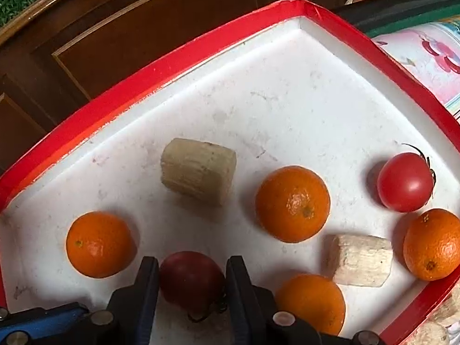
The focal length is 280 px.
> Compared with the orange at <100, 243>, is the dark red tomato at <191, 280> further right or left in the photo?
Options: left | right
right
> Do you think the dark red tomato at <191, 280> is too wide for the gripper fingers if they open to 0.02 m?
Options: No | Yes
Yes
